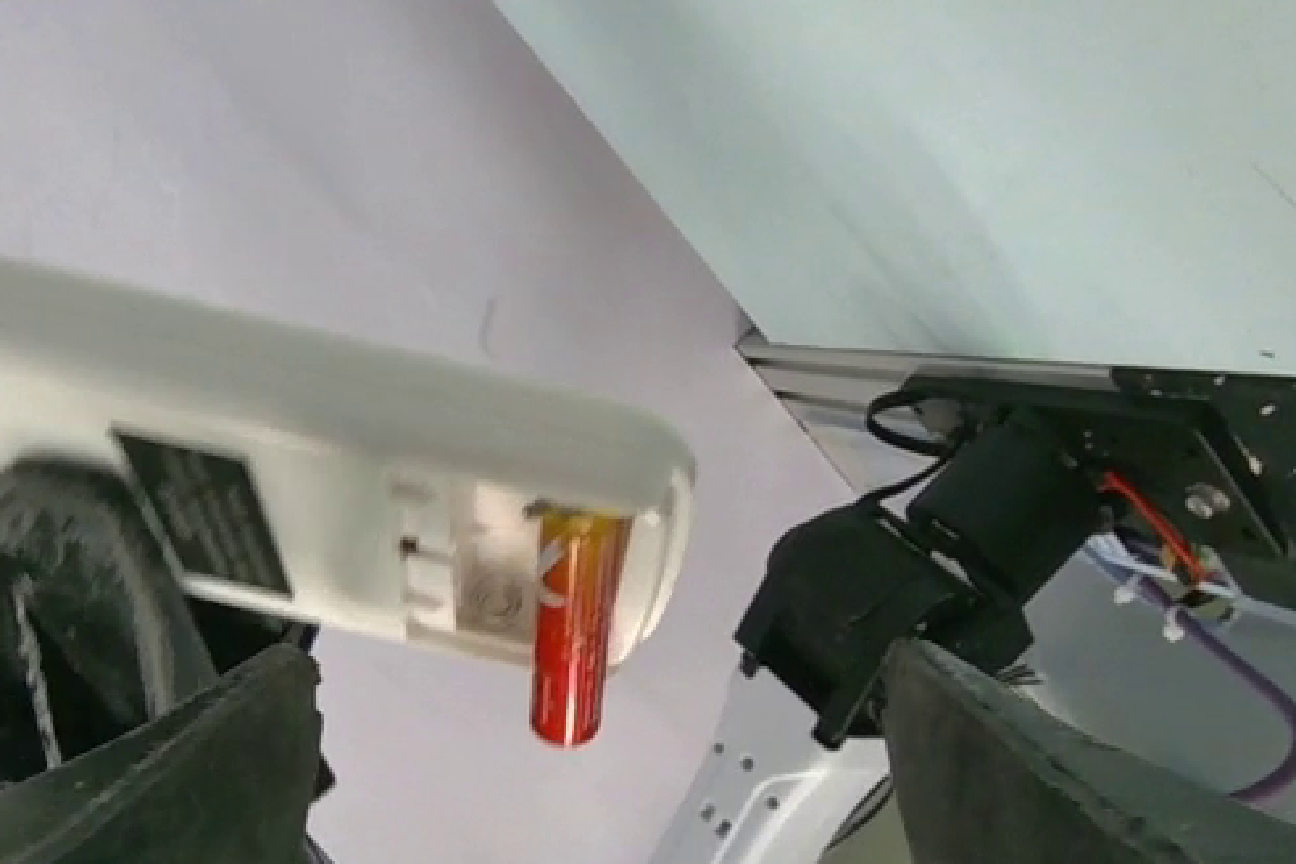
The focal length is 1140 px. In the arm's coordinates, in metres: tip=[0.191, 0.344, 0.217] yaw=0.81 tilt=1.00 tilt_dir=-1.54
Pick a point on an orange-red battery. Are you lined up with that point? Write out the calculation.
Orange-red battery: at (586, 541)
Spot straight below the gripper: (603, 664)
Offset right in the picture: about -0.012 m
Offset up in the picture: about 0.017 m
Picture right, in the arm's axes = (cos(yaw), sin(yaw)) = (cos(0.81), sin(0.81)) = (0.689, 0.724)
Picture up, in the arm's axes = (-sin(yaw), cos(yaw)) = (-0.724, 0.689)
Move = offset right * picture right + offset up * picture up = -0.012 * (0.689, 0.724) + 0.017 * (-0.724, 0.689) = (-0.021, 0.003) m
New position = tip + move = (0.191, 0.344) + (-0.021, 0.003) = (0.170, 0.347) m
Distance to move = sqrt((-0.021)^2 + 0.003^2) = 0.021 m
Lined up (within 0.02 m)? 0.021 >= 0.02, so no
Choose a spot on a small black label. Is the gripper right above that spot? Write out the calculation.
Small black label: at (198, 488)
Spot straight below the gripper: (603, 664)
Offset right in the picture: about -0.050 m
Offset up in the picture: about 0.010 m
Picture right, in the arm's axes = (cos(yaw), sin(yaw)) = (cos(0.81), sin(0.81)) = (0.689, 0.724)
Picture up, in the arm's axes = (-sin(yaw), cos(yaw)) = (-0.724, 0.689)
Move = offset right * picture right + offset up * picture up = -0.050 * (0.689, 0.724) + 0.010 * (-0.724, 0.689) = (-0.042, -0.029) m
New position = tip + move = (0.191, 0.344) + (-0.042, -0.029) = (0.149, 0.315) m
Distance to move = sqrt((-0.042)^2 + (-0.029)^2) = 0.051 m
Lined up (within 0.02 m)? 0.051 >= 0.02, so no
